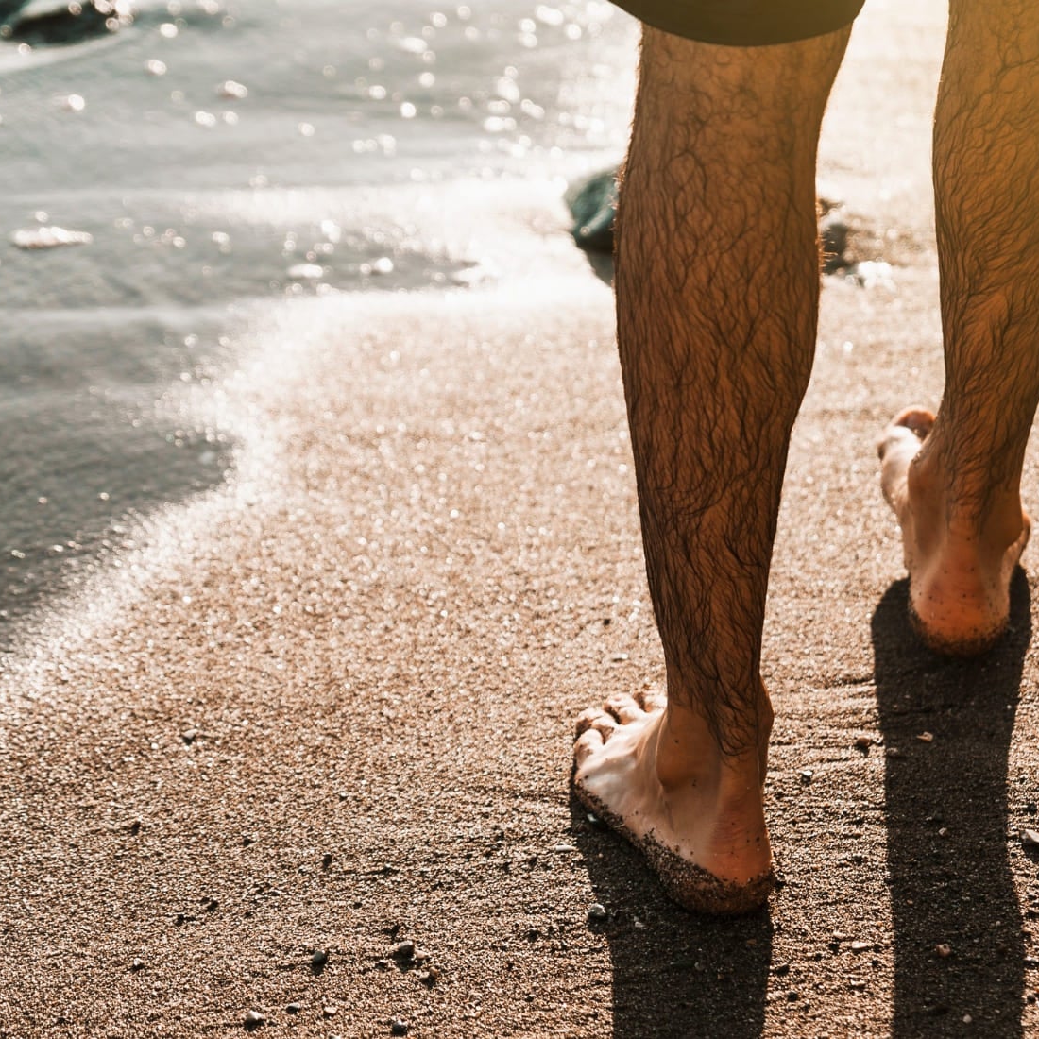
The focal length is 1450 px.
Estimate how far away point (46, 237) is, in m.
3.107
